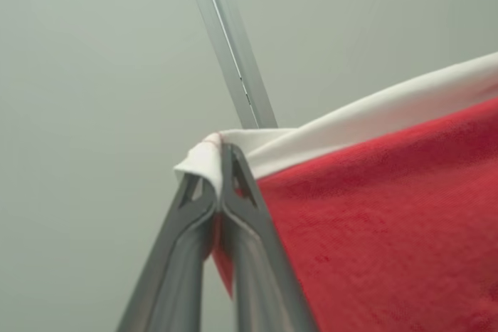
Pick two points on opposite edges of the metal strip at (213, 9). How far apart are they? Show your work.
True size ≈ 6.5 cm
Endpoints: (201, 14), (234, 3)
Size in pixels = √((234 - 201)² + (14 - 3)²) = 35 px
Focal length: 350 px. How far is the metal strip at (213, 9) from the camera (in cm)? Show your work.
Distance = focal length × true size / size in pixels = 350 × 6.5 / 35 = 65.0 cm
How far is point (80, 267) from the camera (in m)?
0.58
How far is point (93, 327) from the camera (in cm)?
59.4
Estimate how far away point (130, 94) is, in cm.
59.5
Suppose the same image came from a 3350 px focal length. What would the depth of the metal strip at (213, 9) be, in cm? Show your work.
Distance = focal length × true size / size in pixels = 3350 × 6.5 / 35 = 622.1 cm
